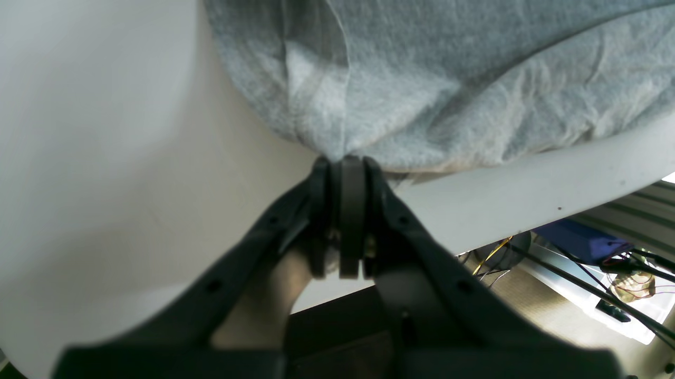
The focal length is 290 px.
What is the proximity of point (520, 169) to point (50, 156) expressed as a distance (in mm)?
325

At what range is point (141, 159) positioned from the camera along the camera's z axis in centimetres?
19.0

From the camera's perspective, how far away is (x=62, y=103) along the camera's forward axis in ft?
0.59

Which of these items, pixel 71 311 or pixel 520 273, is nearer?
pixel 71 311

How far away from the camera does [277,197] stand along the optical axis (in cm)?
20.3

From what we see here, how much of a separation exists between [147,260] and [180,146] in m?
0.09

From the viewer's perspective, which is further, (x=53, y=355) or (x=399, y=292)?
(x=53, y=355)

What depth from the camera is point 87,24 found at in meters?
0.17

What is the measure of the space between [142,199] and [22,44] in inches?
4.51

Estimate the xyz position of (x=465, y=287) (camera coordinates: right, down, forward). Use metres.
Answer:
(0.027, 0.021, 0.064)

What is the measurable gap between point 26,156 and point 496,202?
1.073 ft

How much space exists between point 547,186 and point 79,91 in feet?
1.08

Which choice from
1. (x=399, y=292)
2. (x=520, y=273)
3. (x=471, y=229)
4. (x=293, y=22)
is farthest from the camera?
(x=520, y=273)

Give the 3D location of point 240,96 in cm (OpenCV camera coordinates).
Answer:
(-6.7, -6.3, 18.6)

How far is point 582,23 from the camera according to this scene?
0.602 feet

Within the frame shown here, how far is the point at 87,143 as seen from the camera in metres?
0.18

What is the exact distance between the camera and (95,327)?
0.705 ft

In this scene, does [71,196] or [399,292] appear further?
[71,196]

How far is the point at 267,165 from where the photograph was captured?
19.7 cm

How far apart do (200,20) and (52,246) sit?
187 millimetres

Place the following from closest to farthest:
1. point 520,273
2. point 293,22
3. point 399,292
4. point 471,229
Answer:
point 399,292, point 293,22, point 471,229, point 520,273

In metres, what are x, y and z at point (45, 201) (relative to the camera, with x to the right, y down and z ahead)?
(-0.203, 0.006, 0.191)

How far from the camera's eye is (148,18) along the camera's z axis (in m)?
0.17
